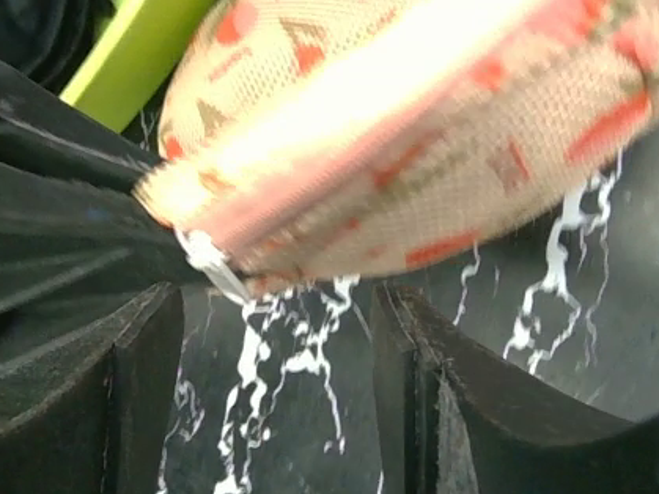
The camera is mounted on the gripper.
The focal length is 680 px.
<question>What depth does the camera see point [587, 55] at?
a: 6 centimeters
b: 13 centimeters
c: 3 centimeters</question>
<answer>b</answer>
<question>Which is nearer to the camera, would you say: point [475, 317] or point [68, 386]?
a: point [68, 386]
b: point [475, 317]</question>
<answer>a</answer>
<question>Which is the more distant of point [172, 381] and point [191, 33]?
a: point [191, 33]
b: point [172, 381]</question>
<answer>a</answer>
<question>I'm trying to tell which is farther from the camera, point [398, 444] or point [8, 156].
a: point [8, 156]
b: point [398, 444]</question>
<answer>a</answer>
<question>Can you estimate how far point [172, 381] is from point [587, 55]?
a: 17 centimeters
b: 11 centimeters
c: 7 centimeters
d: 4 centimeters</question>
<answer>b</answer>
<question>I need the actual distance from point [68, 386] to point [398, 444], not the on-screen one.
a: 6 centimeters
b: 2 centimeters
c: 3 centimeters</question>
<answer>a</answer>
